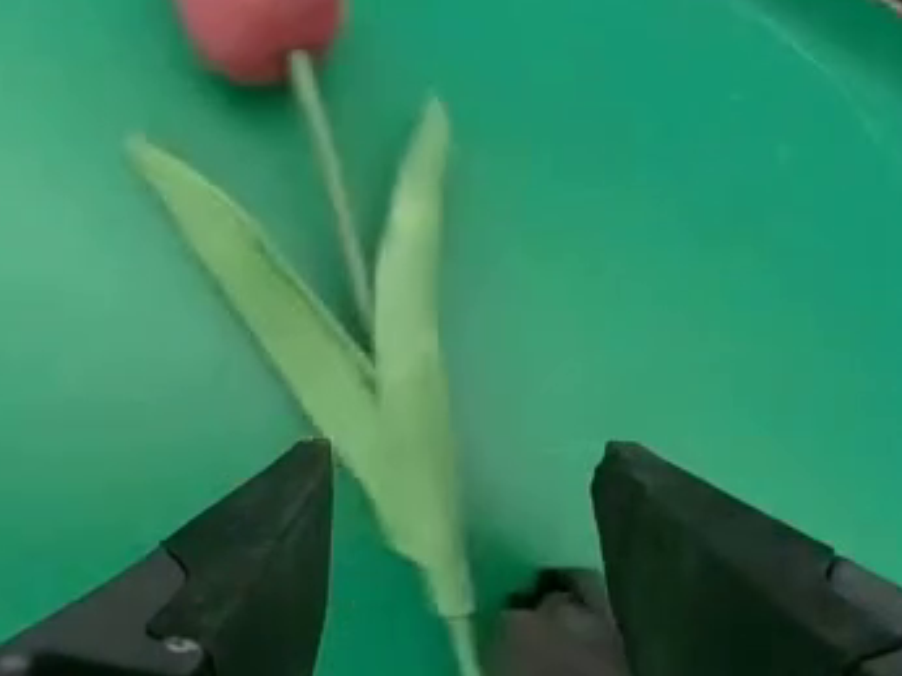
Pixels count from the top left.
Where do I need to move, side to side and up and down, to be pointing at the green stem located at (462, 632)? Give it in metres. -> 0.010 m to the right, then 0.060 m down
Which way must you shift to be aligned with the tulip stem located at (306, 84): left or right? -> Left
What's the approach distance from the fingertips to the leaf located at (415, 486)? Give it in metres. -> 0.046 m
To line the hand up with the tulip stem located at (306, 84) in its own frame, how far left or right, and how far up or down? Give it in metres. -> 0.022 m to the left, then 0.043 m up
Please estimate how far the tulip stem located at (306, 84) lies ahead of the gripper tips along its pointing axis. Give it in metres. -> 0.086 m
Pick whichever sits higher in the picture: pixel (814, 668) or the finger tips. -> The finger tips
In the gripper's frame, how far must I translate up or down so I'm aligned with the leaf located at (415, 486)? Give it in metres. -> 0.029 m down
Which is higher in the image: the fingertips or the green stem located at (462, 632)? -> The fingertips
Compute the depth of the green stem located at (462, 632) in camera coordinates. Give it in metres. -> 0.169 m
